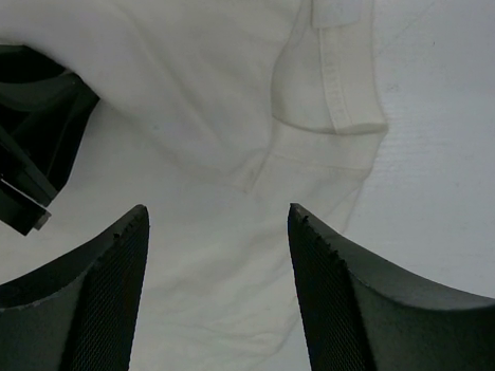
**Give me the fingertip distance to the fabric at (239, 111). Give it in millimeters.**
114 millimeters

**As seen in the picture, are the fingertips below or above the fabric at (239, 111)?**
below

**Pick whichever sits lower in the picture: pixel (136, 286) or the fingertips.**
pixel (136, 286)

